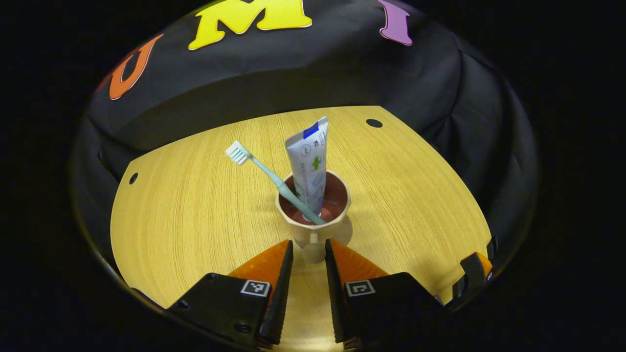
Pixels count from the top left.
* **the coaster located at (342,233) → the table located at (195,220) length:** 0.281 meters.
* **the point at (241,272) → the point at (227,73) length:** 0.483 meters.
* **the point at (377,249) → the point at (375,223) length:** 0.053 meters.
